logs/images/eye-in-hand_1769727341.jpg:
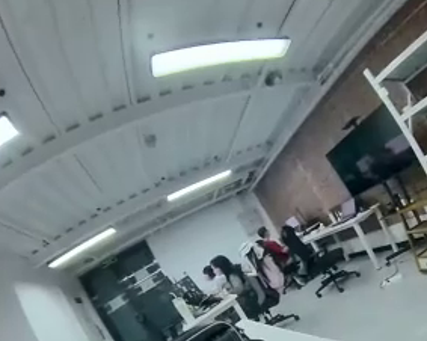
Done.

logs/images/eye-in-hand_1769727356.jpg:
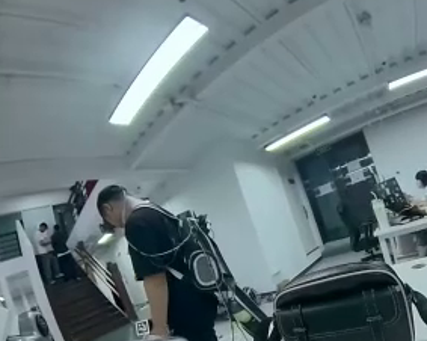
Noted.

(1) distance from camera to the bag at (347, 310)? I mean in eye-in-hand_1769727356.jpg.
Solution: 0.9 feet
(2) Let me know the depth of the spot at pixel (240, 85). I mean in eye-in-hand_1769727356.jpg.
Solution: 9.7 feet
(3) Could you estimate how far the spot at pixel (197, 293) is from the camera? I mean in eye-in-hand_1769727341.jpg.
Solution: 6.4 feet
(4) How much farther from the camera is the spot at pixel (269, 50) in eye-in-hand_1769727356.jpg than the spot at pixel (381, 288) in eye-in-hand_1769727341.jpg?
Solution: 2.7 feet
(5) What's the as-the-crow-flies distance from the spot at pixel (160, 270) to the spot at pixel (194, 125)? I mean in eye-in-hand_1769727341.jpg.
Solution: 10.0 feet
